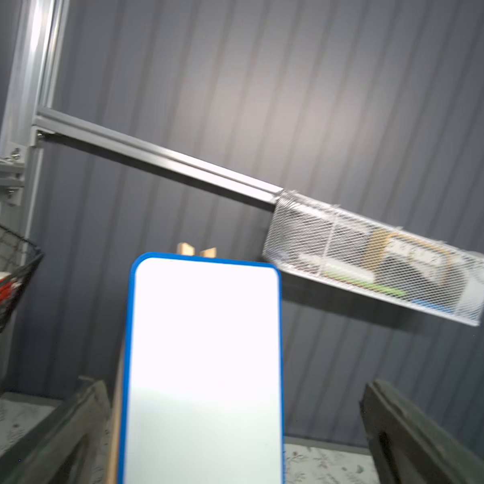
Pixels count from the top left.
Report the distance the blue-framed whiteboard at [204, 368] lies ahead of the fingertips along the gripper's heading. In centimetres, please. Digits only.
14
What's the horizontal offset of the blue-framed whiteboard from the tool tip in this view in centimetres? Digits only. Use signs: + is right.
-3
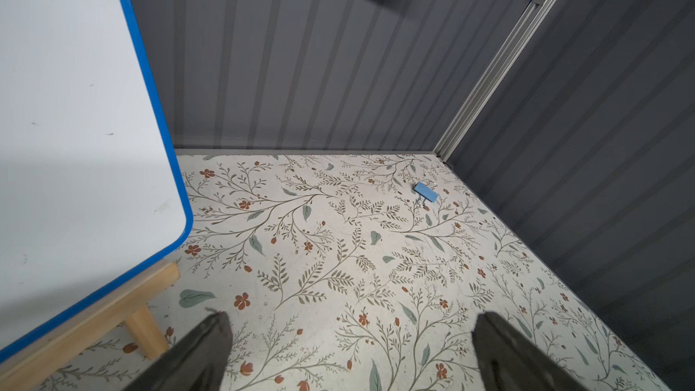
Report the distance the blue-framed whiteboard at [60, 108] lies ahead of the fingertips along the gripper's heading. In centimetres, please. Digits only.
7
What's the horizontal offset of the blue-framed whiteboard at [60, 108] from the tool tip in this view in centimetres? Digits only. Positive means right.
-15
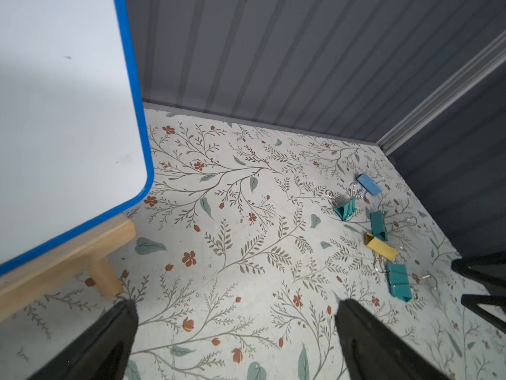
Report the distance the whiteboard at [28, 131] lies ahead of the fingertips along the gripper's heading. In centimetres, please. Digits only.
4
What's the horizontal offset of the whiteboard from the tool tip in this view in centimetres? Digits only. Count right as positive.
-10
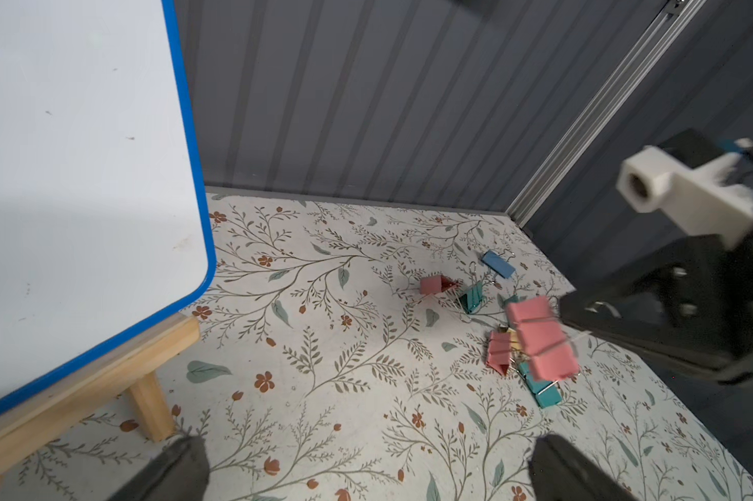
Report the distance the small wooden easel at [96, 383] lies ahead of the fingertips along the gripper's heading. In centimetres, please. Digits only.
5
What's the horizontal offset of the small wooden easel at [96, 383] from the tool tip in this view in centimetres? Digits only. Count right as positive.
-12
